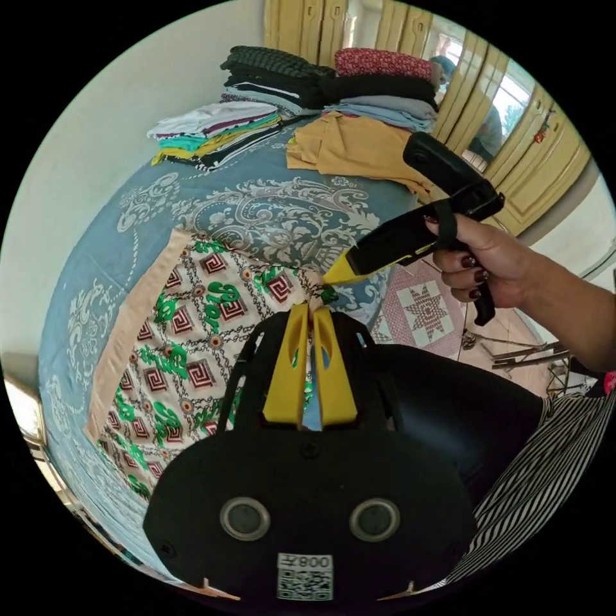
Operator: Estimate the true distance between the blue bedspread at [256, 193] and the spot at [170, 209]. I need it in centimeters. Round it.
Robot: 27 cm
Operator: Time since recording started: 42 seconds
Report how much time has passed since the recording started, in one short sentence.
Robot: 42 seconds have passed since the recording started.
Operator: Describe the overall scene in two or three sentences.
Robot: A fisheye view shows a bed with a blue patterned bedspread, with stacks of folded clothes near its far edge. Two black grippers with yellow tips are holding a patterned cloth with green and red designs, and a hand with dark nail polish grips one of them. Yellowish cabinets with mirrored panels stand in the background.
Operator: Please report the distance between the lens and the blue bedspread at [256, 193]. I need it in centimeters. Round it.
Robot: 41 cm
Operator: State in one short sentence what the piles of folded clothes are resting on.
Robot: The folded clothes are on the bed.
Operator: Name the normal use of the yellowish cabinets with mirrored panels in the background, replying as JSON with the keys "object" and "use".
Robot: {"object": "cabinets", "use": "storing clothes and other belongings"}
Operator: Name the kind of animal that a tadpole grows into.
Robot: A frog or toad
Operator: How far from the spot at [151, 287] is the spot at [251, 306], in centimeters? Round it.
Robot: 25 cm
Operator: How far is the spot at [151, 287] from me, looking through this camera, in centimeters? Round it.
Robot: 30 cm
